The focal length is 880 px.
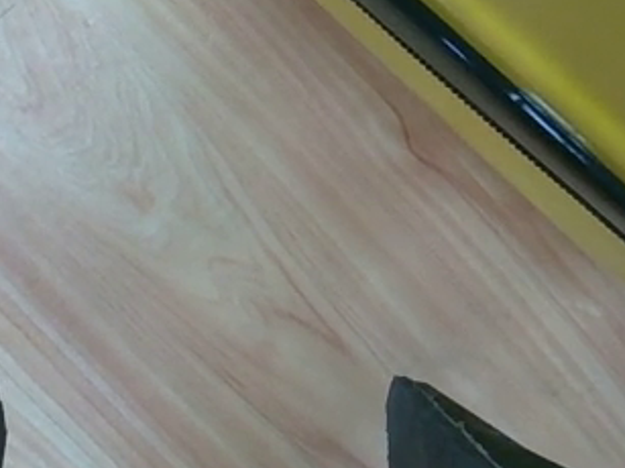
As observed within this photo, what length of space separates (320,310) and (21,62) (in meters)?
0.129

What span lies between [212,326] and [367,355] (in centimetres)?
5.2

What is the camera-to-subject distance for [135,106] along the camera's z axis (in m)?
0.287

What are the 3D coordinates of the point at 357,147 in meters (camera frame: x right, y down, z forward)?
(0.013, -0.028, 0.292)

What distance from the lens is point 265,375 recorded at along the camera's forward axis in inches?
11.43

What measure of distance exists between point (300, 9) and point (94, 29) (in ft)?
0.222

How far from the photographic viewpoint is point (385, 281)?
293 millimetres

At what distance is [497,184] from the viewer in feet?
0.971

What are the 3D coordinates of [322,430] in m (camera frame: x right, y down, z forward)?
(0.003, 0.066, 0.292)

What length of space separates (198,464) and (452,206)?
12.0cm

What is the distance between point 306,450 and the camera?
0.291 m

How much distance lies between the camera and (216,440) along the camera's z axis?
28.9cm

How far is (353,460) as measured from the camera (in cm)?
29.3

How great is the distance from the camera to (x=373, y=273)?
29.3 centimetres

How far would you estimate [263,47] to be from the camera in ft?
0.951

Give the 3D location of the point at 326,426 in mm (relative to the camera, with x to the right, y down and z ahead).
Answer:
(4, 65, 292)

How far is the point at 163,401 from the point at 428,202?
4.32 inches

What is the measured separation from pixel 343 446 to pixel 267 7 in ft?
0.482
